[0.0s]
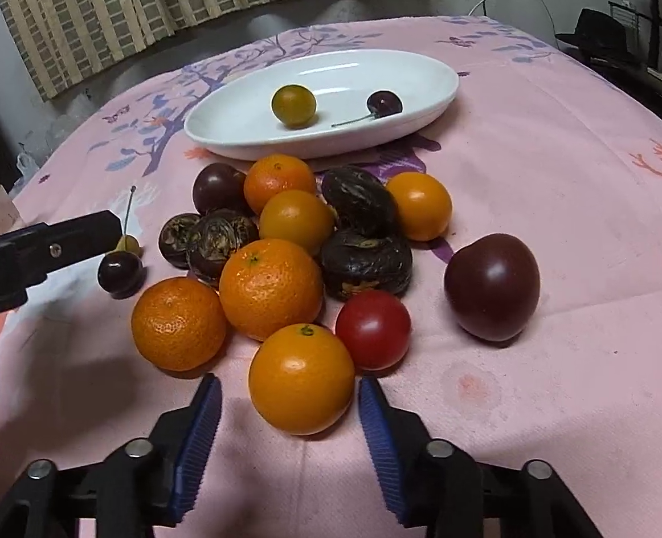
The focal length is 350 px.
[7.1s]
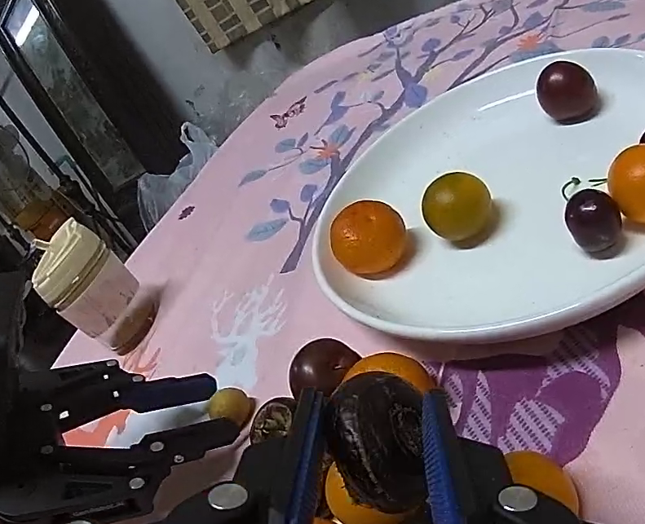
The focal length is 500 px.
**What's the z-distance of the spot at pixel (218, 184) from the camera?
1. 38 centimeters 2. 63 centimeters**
2

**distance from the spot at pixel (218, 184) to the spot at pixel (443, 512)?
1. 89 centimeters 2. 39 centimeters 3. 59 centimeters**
3

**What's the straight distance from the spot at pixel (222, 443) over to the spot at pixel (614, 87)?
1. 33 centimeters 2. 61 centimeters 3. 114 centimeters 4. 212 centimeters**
1

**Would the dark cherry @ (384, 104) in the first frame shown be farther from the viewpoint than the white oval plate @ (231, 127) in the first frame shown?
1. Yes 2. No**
2

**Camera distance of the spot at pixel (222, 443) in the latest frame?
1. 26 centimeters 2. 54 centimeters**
1

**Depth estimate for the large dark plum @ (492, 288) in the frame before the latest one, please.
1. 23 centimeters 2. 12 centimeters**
2

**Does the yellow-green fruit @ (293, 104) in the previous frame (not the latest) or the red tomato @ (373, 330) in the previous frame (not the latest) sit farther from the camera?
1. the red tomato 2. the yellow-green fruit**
2

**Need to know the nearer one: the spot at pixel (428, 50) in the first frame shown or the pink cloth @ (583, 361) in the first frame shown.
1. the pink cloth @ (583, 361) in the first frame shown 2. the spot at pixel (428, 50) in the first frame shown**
1

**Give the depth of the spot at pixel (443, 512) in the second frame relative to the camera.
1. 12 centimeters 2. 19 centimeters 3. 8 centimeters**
3

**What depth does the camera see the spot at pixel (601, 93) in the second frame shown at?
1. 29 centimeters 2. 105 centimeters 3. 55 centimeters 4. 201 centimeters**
1

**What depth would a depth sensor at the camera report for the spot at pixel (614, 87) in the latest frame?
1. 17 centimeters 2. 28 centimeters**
2

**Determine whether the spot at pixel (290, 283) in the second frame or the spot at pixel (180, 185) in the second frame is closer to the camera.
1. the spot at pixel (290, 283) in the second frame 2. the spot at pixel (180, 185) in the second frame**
1

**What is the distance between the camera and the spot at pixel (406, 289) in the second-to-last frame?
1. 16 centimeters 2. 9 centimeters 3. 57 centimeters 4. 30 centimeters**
1

